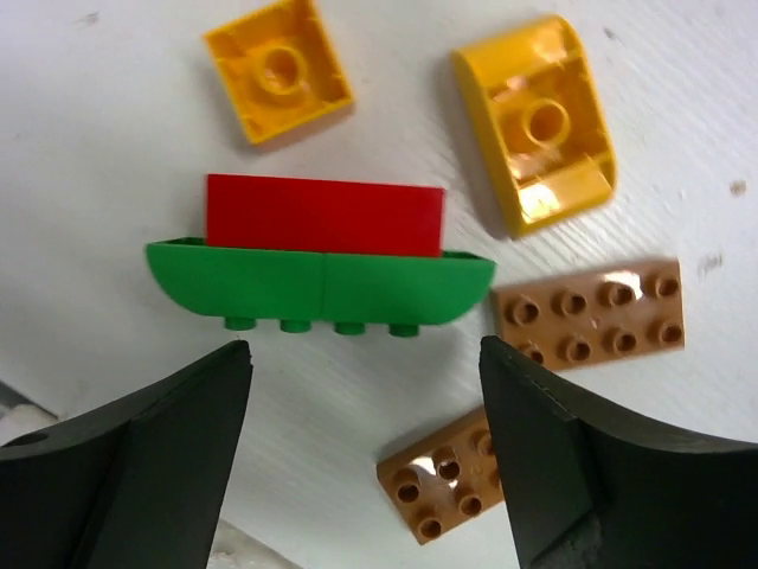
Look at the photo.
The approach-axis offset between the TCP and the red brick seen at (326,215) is 1.4 cm.
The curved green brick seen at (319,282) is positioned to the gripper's left.
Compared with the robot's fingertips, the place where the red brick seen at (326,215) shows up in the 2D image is higher.
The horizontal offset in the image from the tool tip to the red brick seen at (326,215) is 0.9 cm to the left.
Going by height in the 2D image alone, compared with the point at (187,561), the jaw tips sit higher.
